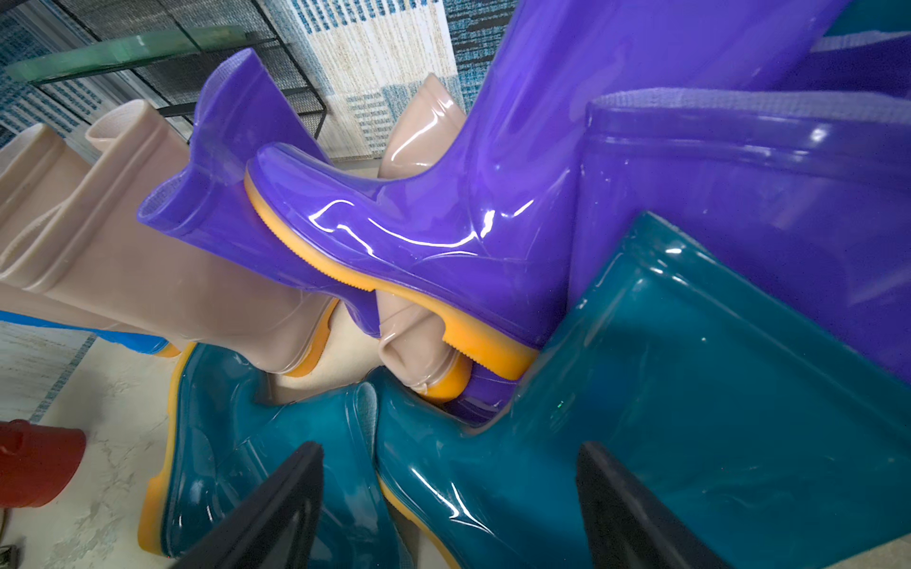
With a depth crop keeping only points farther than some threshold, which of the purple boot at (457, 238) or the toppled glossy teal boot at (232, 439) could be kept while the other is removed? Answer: The toppled glossy teal boot.
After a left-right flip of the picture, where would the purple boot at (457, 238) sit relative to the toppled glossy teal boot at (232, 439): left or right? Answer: Left.
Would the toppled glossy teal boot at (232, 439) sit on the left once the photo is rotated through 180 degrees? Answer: No.
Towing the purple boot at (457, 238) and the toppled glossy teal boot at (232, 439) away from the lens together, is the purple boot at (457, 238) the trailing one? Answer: Yes.
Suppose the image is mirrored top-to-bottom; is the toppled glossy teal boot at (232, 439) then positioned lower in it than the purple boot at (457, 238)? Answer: No.
